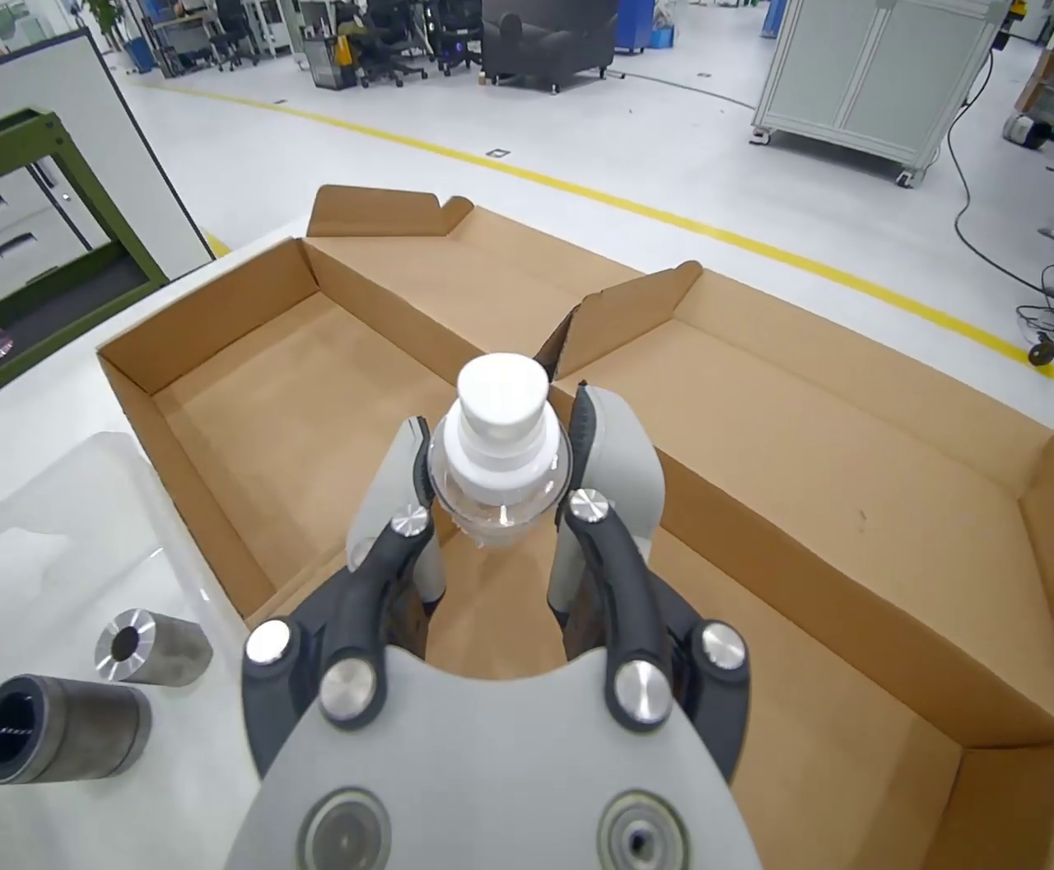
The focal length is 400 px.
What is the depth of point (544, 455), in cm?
9.7
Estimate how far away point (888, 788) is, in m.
0.177
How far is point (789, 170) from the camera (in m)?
2.038
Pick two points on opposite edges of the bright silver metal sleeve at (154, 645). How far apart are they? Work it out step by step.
Actual size ≈ 4.1 cm
Edges: (150, 685), (158, 613)
Size in the image = √((158 − 150)² + (685 − 613)²) = 72 px
